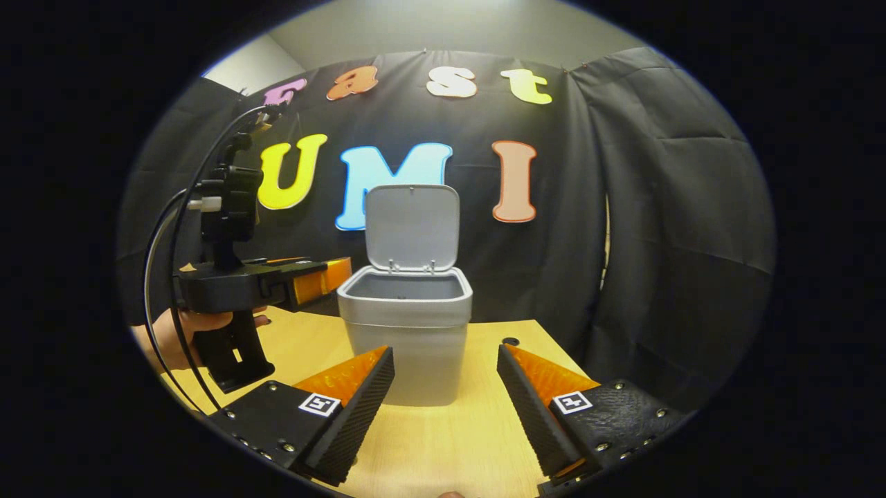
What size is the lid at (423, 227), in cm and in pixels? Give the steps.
Actual size: about 18.9 cm
Edges: (365, 227), (458, 227)
Apparent size = 458 - 365 = 93 px
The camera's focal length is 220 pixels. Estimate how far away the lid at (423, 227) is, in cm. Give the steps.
Depth = focal length * actual size / apparent size = 220 * 18.9 / 93 = 44.7 cm
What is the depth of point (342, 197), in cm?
60.9
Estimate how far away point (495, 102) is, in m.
0.584
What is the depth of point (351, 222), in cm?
60.7
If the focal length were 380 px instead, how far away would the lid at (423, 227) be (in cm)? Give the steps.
Depth = focal length * actual size / apparent size = 380 * 18.9 / 93 = 77.2 cm
